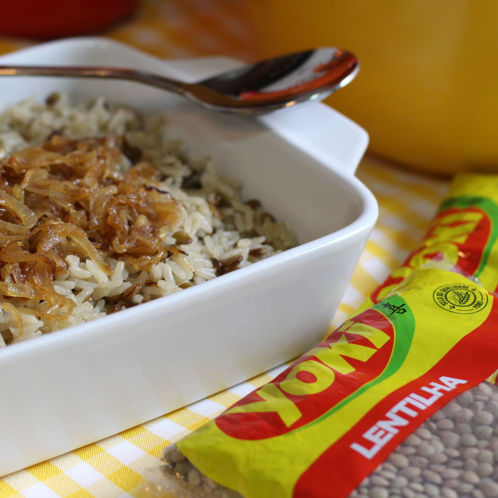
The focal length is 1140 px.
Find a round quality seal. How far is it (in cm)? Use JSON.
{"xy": [460, 298], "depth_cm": 37.7}
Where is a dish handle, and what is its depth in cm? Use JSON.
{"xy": [296, 119], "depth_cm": 42.7}
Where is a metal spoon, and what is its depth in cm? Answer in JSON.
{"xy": [207, 94], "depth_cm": 43.6}
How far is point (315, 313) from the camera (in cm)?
37.6
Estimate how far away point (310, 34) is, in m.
0.47
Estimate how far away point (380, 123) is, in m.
0.47
